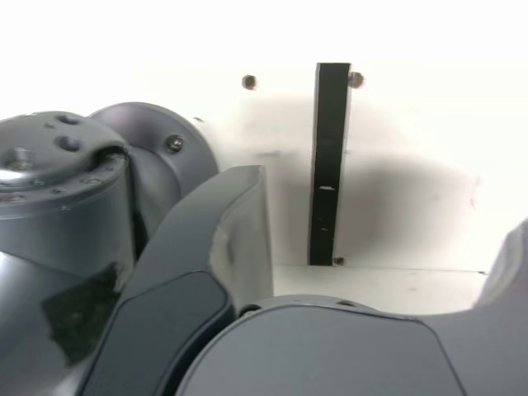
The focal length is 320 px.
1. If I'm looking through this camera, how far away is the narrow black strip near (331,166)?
21.8 cm
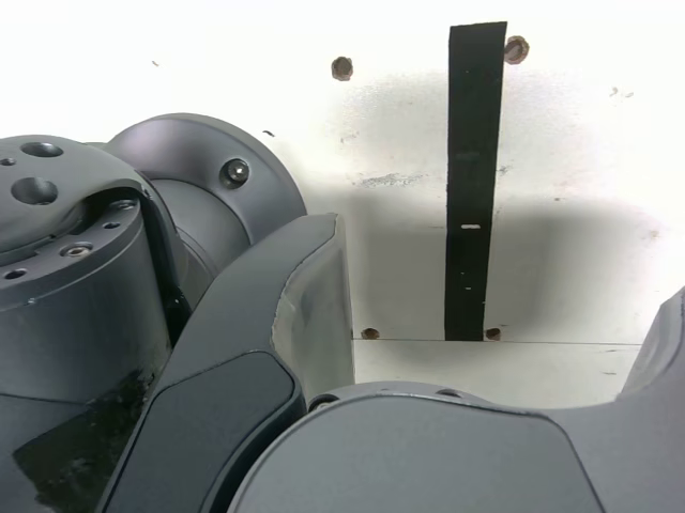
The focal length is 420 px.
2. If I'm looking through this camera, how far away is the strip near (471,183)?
17.9 cm
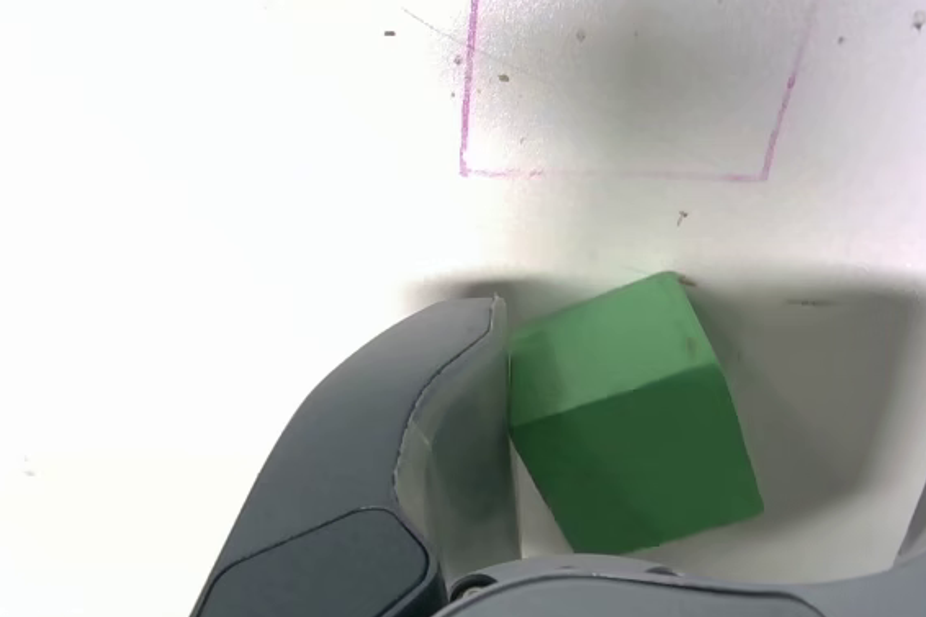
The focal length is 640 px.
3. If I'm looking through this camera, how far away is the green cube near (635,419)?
12.0 cm
